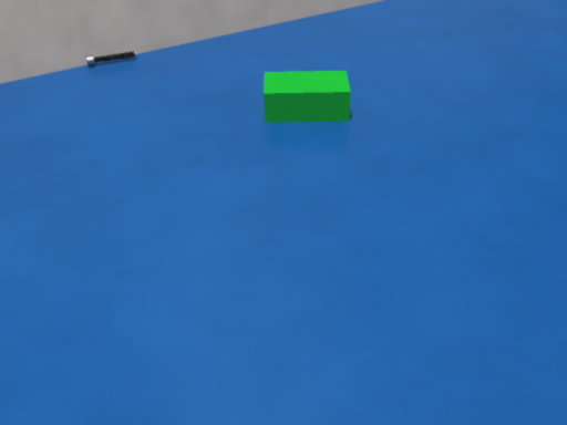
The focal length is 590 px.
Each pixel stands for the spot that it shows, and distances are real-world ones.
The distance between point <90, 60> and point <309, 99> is 0.208 metres.
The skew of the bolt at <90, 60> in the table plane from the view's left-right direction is 20 deg.
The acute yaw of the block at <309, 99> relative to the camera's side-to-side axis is 0 deg.
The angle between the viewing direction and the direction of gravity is 52 deg.
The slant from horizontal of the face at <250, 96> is 0 deg.
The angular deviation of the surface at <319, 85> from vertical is 90 deg.
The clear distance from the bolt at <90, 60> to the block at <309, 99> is 0.140 metres.
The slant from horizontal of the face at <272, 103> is 90 deg.
